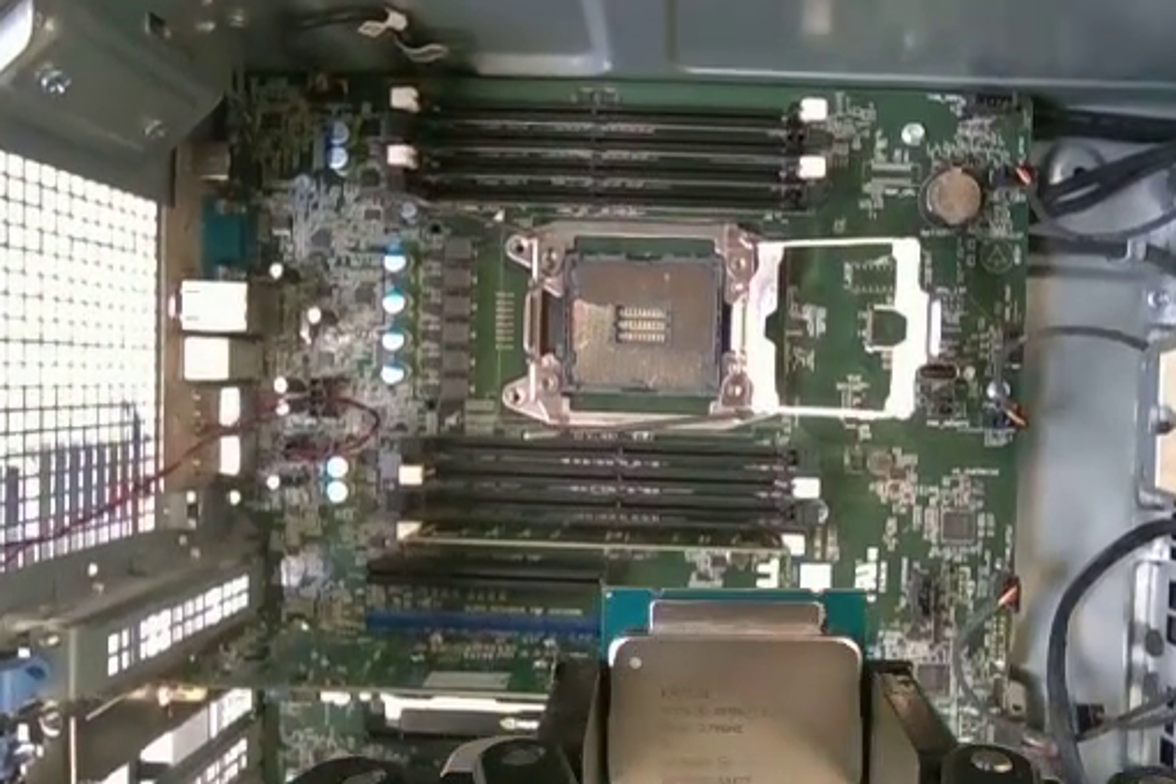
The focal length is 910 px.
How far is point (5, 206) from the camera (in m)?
0.24
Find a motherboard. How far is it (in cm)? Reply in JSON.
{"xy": [598, 335], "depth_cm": 34.2}
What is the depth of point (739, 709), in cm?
15.4
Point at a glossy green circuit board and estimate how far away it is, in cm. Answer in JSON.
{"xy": [413, 282], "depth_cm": 34.3}
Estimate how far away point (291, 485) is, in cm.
34.5
